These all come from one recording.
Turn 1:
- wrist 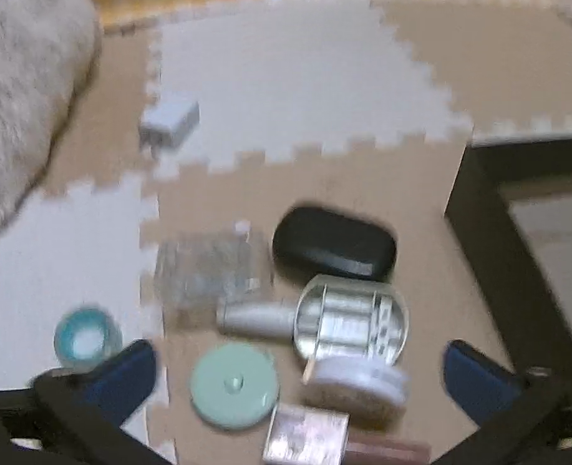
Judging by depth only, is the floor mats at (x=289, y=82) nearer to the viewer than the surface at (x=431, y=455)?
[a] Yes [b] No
b
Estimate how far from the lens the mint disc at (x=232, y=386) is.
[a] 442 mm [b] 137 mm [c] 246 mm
c
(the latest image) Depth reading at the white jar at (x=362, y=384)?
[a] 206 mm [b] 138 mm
a
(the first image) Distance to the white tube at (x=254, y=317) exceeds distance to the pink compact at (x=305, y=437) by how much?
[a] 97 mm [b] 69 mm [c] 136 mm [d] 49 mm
d
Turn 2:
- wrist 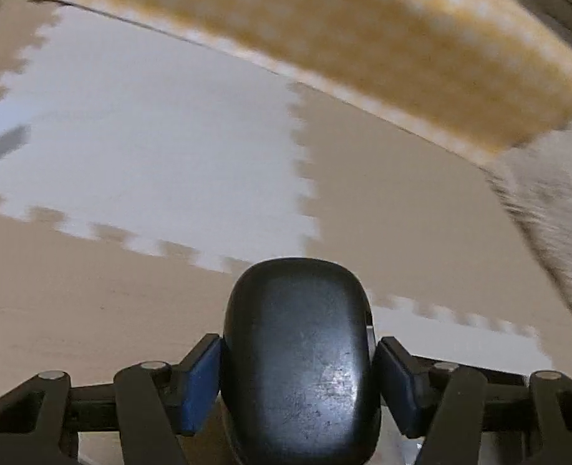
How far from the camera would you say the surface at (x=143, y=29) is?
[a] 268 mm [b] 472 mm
b
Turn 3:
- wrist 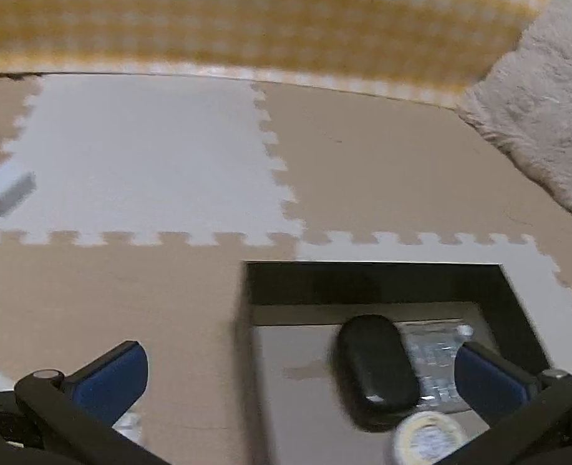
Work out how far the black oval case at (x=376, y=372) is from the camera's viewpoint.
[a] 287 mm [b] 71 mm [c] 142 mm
a
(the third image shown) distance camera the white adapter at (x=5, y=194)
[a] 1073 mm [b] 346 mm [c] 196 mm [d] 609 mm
b
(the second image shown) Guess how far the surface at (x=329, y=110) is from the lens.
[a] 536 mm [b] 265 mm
a
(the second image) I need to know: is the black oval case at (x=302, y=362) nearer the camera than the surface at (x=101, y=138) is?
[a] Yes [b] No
a
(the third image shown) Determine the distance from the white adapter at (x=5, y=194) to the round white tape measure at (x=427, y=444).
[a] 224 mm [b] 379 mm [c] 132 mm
b
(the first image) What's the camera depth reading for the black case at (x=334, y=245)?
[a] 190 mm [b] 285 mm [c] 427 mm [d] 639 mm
b
